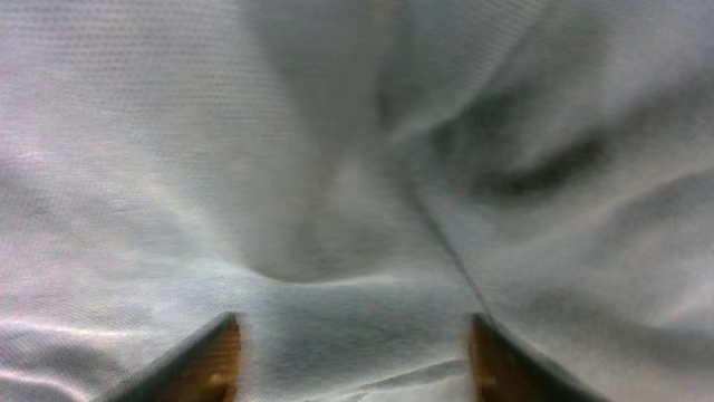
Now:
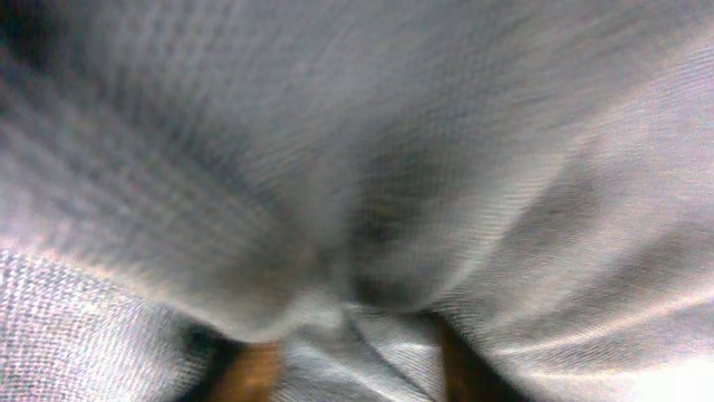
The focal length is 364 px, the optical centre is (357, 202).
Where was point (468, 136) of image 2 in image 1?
out of view
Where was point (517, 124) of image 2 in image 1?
out of view
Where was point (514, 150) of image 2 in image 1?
out of view
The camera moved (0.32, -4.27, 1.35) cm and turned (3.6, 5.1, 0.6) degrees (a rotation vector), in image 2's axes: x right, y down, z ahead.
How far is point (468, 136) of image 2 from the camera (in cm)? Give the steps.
Match in image 1: out of view, so can't triangulate
Depth: about 8.7 cm
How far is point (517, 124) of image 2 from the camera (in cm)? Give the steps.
Match in image 1: out of view, so can't triangulate
Depth: about 8.7 cm
